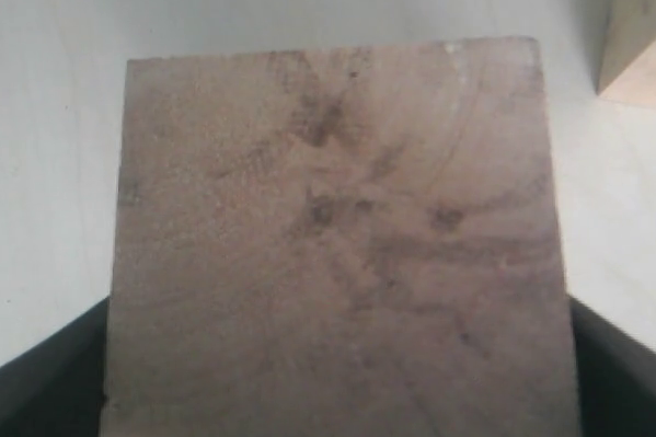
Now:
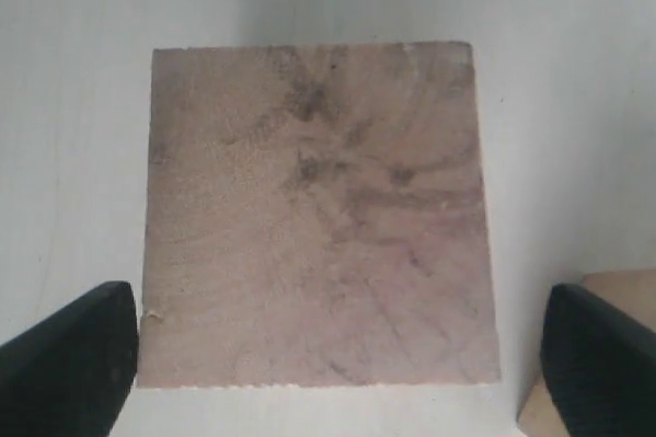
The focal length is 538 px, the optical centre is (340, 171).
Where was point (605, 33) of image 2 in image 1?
out of view
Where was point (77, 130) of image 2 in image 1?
out of view
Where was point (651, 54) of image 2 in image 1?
out of view
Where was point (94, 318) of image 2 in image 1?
on the gripper
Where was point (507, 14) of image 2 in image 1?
out of view
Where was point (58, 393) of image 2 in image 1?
on the gripper
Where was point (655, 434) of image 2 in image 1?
on the gripper
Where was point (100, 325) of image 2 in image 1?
on the gripper
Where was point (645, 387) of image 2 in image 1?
on the gripper
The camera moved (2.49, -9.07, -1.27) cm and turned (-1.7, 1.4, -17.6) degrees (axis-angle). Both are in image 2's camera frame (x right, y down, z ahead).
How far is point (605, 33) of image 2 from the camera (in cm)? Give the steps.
Same point in image 1: out of view, so can't triangulate
Depth ≈ 21.7 cm
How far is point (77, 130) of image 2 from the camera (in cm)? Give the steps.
Same point in image 1: out of view, so can't triangulate
Depth ≈ 21.8 cm
